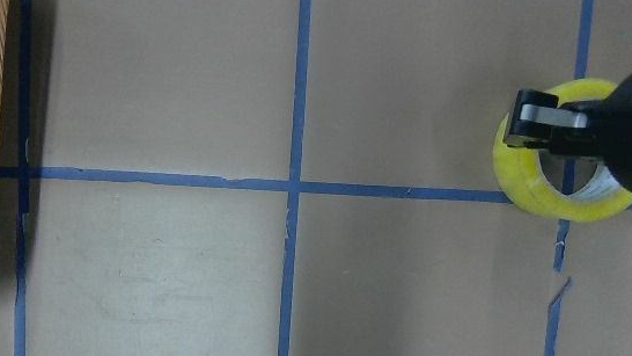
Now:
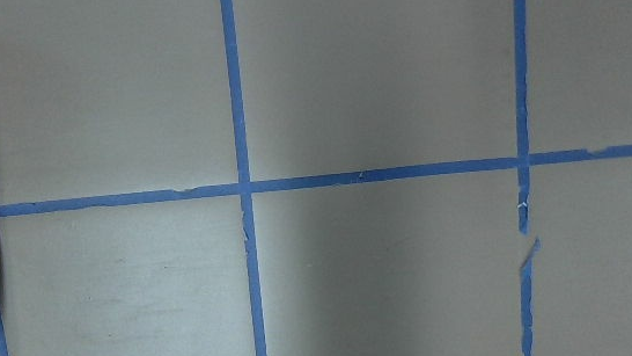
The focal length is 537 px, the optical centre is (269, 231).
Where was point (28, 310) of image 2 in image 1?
[55, 276]
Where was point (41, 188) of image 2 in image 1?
[90, 155]
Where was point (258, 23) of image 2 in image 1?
[333, 29]
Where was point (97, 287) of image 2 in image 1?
[130, 262]
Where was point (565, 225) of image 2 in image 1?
[598, 269]
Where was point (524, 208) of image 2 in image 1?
[562, 246]
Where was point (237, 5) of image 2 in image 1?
[315, 8]
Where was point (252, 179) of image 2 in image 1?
[303, 178]
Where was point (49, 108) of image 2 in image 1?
[113, 78]
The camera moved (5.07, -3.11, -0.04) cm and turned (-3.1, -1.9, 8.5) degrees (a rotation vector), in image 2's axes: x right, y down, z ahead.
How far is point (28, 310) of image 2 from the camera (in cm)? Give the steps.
Match in image 1: (55, 276)
Lens distortion: small
Without the rotation = (55, 276) rotated by (3.1, 1.9, -8.5) degrees = (83, 276)
Disparity in x = 83 − 28 = 55 px
Pixels from centre = 83 − 269 = -186 px
Depth = (focal length × move right − pixels from centre × move ahead) ÷ disparity = (537 × 5.07 − (-186) × (-0.04)) ÷ 55 = (2722.59 − 7.44) ÷ 55 = 2715.15 ÷ 55 = 49.4 cm
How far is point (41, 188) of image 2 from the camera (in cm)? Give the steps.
Match in image 1: (90, 155)
Lens distortion: small
Without the rotation = (90, 155) rotated by (3.1, 1.9, -8.5) degrees = (97, 152)
Disparity in x = 97 − 41 = 56 px
Pixels from centre = 97 − 269 = -172 px
Depth = (focal length × move right − pixels from centre × move ahead) ÷ disparity = (537 × 5.07 − (-172) × (-0.04)) ÷ 56 = (2722.59 − 6.88) ÷ 56 = 2715.71 ÷ 56 = 48.5 cm
